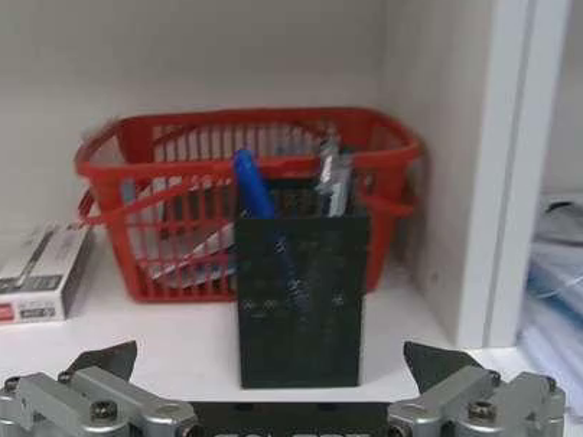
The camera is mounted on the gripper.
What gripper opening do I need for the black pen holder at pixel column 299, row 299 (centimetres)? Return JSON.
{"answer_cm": 7}
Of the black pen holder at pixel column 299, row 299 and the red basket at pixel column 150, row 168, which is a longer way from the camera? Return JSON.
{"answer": "red basket"}
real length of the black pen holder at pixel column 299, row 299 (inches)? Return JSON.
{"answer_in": 5}
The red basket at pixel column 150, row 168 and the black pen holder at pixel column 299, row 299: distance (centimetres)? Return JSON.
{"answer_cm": 13}
